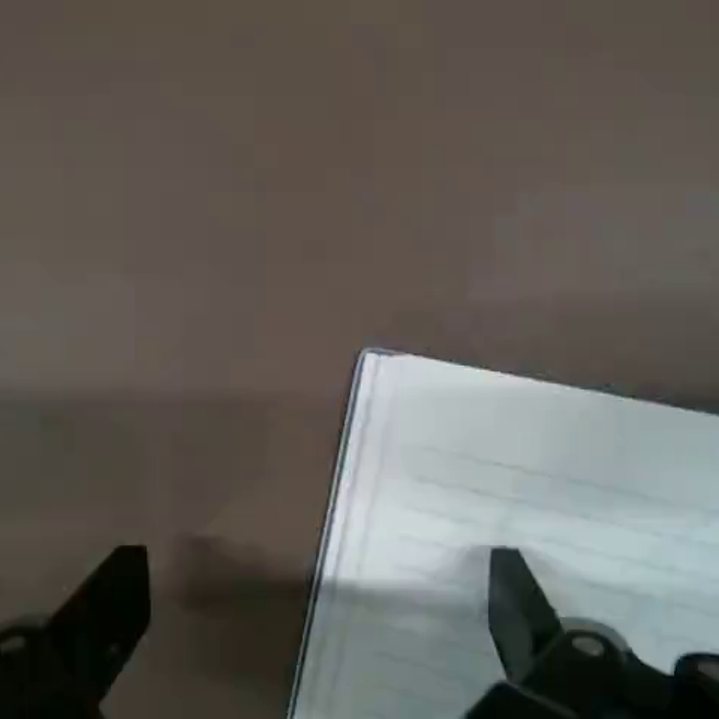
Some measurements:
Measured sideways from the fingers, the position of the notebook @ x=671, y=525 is 0.09m right.
